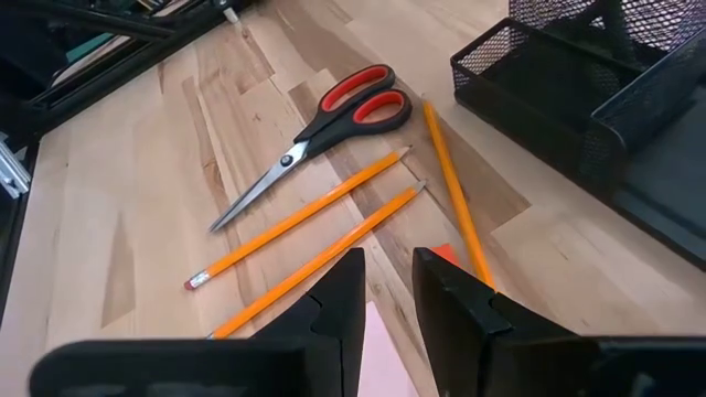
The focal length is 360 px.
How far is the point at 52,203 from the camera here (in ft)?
1.254

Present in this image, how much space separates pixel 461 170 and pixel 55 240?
1.258 feet

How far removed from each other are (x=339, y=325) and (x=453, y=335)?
26 millimetres

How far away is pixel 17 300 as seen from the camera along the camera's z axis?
1.036 feet

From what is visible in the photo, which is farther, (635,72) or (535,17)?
(535,17)

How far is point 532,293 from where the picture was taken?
0.183 metres

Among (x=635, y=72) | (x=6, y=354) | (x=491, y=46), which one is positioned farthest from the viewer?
(x=6, y=354)

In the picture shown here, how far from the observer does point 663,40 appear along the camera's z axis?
201 millimetres

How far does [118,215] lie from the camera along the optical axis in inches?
13.10

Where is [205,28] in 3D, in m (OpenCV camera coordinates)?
(-0.206, -0.229, 0.477)

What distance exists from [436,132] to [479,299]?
0.196 metres

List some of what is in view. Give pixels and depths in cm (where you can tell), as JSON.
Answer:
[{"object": "red-handled scissors", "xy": [314, 131], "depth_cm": 28.9}, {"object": "black mesh organizer", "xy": [574, 99]}]

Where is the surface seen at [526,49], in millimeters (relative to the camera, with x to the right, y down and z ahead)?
(116, -103, 246)

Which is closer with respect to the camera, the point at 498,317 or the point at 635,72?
the point at 498,317

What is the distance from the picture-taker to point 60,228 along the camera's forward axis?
352 millimetres

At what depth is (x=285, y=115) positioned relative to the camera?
0.331m

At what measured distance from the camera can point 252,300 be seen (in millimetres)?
236

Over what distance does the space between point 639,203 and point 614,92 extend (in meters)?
0.068
